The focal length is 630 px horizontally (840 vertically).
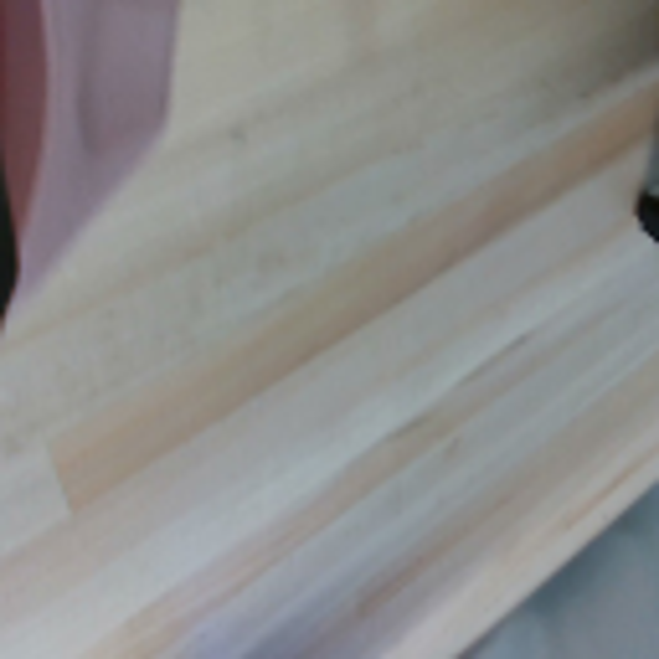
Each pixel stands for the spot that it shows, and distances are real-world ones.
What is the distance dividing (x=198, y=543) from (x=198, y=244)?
0.451 feet

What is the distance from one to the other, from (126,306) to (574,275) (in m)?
0.300

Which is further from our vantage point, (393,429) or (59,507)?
(393,429)

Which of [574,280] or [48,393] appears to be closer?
[48,393]

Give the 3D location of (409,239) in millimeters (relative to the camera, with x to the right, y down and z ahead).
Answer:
(41, -34, 327)

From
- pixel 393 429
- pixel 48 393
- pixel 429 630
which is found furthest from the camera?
pixel 429 630

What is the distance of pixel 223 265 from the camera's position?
0.892ft

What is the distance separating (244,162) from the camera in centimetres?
25.6

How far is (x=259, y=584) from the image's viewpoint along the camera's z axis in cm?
39.0

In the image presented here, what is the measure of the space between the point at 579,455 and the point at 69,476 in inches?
17.12

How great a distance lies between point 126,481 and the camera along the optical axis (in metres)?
0.295

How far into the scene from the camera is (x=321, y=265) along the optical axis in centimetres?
30.3

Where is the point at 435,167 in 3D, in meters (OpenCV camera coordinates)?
(0.052, -0.060, 0.315)

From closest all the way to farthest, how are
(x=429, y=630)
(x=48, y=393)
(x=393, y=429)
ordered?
1. (x=48, y=393)
2. (x=393, y=429)
3. (x=429, y=630)

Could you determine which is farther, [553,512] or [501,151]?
[553,512]

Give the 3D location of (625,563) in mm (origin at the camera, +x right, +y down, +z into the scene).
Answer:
(313, 187, 680)

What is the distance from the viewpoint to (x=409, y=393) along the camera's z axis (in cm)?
38.5

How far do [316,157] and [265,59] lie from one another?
0.140 feet

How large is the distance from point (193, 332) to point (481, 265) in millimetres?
175

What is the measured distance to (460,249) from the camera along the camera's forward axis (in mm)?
353

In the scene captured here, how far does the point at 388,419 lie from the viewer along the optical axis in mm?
386

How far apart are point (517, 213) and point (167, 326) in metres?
0.207

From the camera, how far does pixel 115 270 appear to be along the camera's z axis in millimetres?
246
